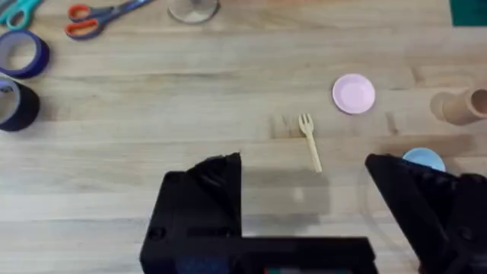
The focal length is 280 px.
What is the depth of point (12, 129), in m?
0.510
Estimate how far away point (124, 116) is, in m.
0.526
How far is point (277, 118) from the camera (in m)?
0.523
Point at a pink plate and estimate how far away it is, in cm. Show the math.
Position in the image: (354, 93)
Edges: (332, 93), (375, 93)
Size in pixels = 375 - 332 = 43 px
Physical size ~ 8.1 cm
Depth = focal length * physical size / size in pixels = 280 * 8.1 / 43 = 52.7 cm
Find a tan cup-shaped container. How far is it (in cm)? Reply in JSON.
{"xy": [460, 106], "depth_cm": 48.1}
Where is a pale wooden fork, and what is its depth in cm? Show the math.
Position in the image: (310, 141)
Edges: (304, 113), (315, 171)
Size in pixels = sqrt((315 - 304)**2 + (171 - 113)**2) = 59 px
Physical size ~ 11.0 cm
Depth = focal length * physical size / size in pixels = 280 * 11.0 / 59 = 52.2 cm
